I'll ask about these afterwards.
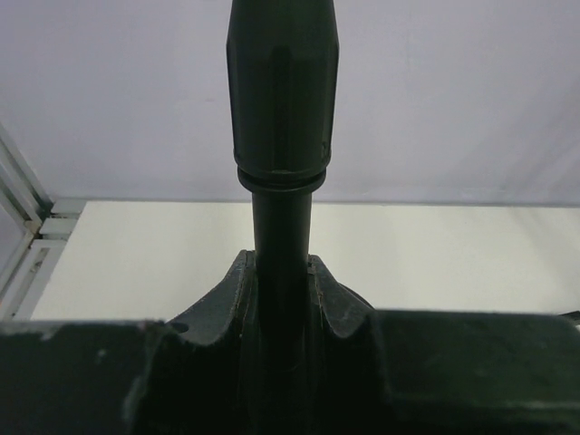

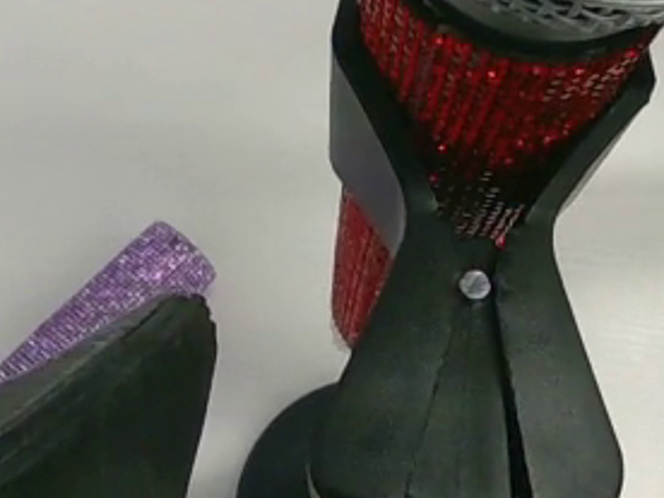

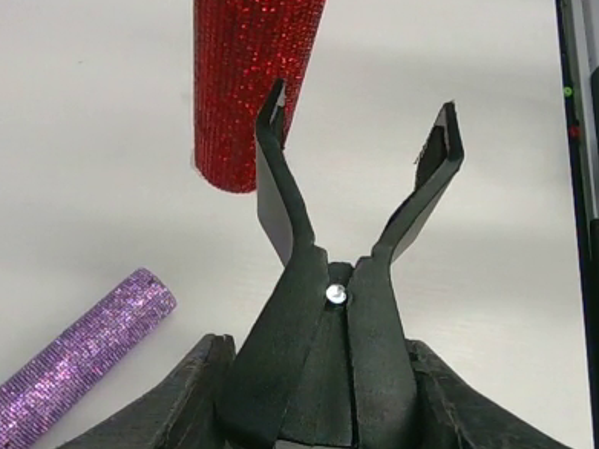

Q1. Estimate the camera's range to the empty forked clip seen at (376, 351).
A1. 4.4 inches.

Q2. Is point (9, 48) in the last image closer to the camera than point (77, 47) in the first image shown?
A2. No.

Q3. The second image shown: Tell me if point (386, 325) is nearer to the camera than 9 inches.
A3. Yes.

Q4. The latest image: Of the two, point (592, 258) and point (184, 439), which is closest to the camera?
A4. Point (184, 439).

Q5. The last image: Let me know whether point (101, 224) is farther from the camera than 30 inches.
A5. No.

